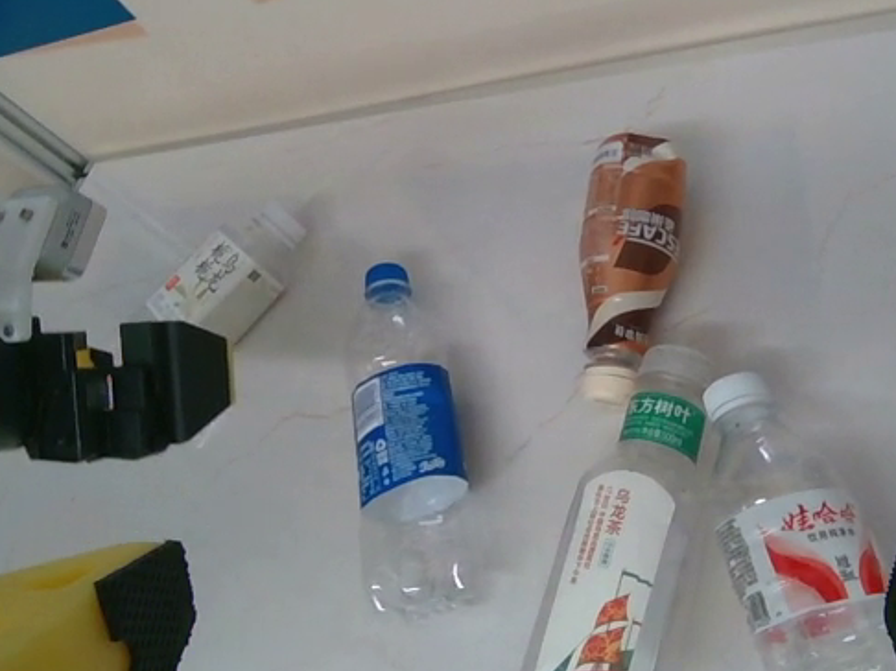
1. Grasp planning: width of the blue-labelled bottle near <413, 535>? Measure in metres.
0.058 meters
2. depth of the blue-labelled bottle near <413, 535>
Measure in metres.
0.383 meters
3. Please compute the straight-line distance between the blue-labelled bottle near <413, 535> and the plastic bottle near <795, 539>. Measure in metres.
0.193 meters
